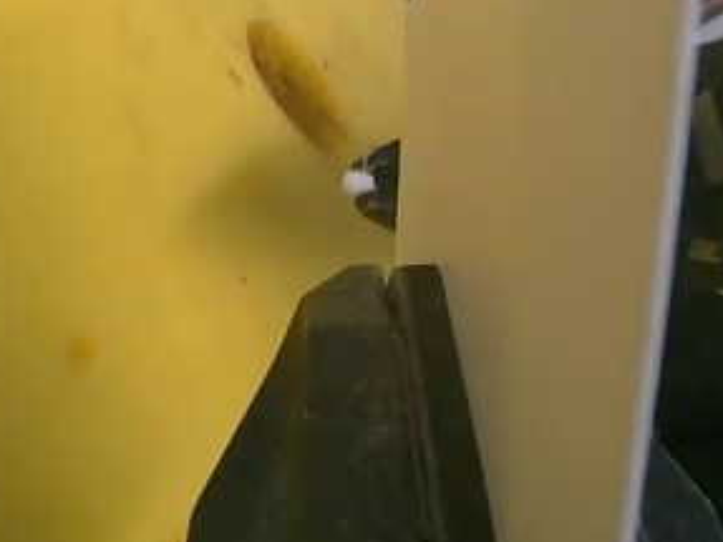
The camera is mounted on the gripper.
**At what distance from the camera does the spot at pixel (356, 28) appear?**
About 34.2 cm.

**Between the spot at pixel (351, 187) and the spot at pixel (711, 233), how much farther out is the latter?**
Depth difference is 2.9 cm.

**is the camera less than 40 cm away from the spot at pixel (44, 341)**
yes

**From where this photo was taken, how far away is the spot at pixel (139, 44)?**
I'd say 22.0 cm.

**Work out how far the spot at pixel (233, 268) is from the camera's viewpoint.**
Somewhere near 21.0 cm.

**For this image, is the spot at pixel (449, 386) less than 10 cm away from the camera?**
yes

